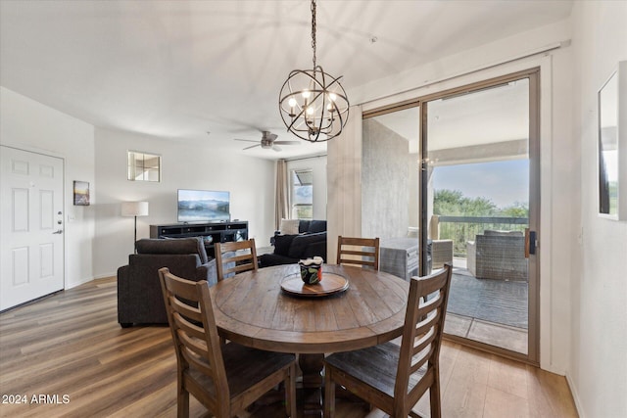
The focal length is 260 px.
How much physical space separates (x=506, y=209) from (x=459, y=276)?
76 centimetres

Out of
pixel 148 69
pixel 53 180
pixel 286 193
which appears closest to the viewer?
pixel 148 69

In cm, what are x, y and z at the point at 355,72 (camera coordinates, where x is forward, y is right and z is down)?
(282, 45, -146)

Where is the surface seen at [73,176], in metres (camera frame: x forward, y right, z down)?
(4.19, -3.81, -0.51)

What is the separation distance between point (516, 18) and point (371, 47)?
1070 mm

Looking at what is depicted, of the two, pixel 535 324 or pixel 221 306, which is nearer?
pixel 221 306

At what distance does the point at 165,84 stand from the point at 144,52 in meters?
0.67

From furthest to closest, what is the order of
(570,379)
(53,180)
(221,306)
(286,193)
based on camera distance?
(286,193), (53,180), (570,379), (221,306)

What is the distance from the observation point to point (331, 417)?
130 centimetres

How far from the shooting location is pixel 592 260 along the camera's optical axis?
4.94ft

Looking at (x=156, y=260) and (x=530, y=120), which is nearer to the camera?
(x=530, y=120)

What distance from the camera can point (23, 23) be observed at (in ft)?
6.53

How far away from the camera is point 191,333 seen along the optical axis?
1105 millimetres

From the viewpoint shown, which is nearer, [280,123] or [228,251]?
[228,251]

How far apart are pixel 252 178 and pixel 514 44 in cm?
618

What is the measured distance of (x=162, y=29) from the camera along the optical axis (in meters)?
2.09

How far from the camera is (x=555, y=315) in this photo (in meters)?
2.00

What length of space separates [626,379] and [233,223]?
241 inches

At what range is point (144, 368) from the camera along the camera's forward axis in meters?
2.06

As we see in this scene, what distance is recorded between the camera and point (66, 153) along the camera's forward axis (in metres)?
4.04

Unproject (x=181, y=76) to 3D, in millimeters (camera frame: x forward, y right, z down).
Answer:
(2861, -1431, -1437)

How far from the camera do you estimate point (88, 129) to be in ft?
14.7

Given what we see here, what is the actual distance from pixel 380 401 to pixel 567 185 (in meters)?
2.04
